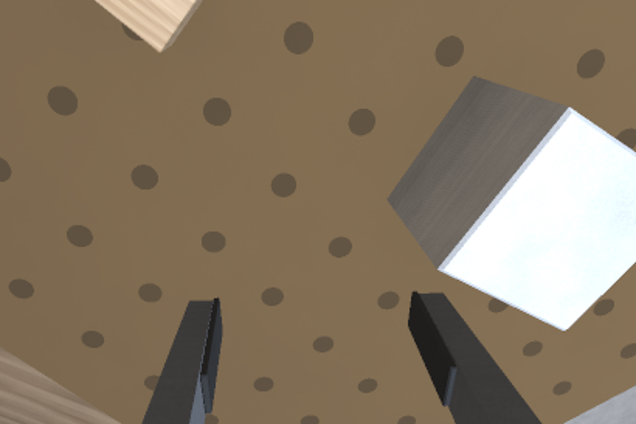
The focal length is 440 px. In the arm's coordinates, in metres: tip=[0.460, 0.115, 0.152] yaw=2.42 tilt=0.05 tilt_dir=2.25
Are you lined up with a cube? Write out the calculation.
Cube: pixel (531, 202)
Going straight down, the gripper lands at: (285, 185)
Gap right in the picture ~ 0.070 m
Gap up in the picture ~ 0.015 m (as if seen from straight overhead; perspective puts the point's pixel below the landing spot)
Picture right, in the arm's axes = (cos(yaw), sin(yaw)) = (cos(2.42), sin(2.42)) = (-0.751, 0.661)
Picture up, in the arm's axes = (-sin(yaw), cos(yaw)) = (-0.661, -0.751)
Move = gap right * picture right + gap up * picture up = 0.070 * (-0.751, 0.661) + 0.015 * (-0.661, -0.751) = (-0.062, 0.035) m
Goal = tip + move = (0.460, 0.115) + (-0.062, 0.035) = (0.398, 0.150) m
Length of the move = sqrt((-0.062)**2 + 0.035**2) = 0.071 m
Lined up (within 0.02 m)? 0.071 >= 0.02, so no
